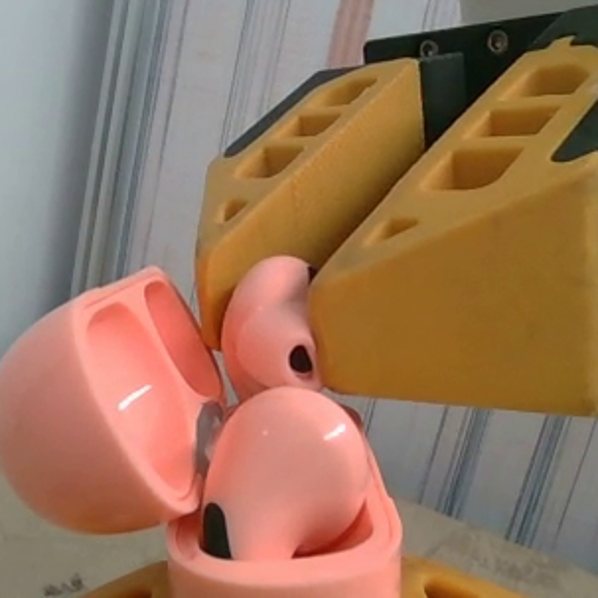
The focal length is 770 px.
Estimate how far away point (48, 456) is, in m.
0.070
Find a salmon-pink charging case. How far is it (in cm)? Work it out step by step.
Location: (99, 395)
Endpoints: (64, 307), (151, 525)
Span in the image = √((151 − 64)² + (525 − 307)²) = 235 px
Real span ≈ 2.2 cm
Distance from the camera = focal length × real span ÷ span in the image = 770 × 2.2 ÷ 235 = 7.2 cm
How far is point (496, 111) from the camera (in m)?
0.111
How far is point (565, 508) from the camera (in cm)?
74.9
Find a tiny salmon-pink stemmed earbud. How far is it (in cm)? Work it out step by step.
Location: (293, 460)
Endpoints: (208, 473), (373, 473)
Span in the image = 373 − 208 = 165 px
Real span ≈ 1.5 cm
Distance from the camera = focal length × real span ÷ span in the image = 770 × 1.5 ÷ 165 = 7.0 cm
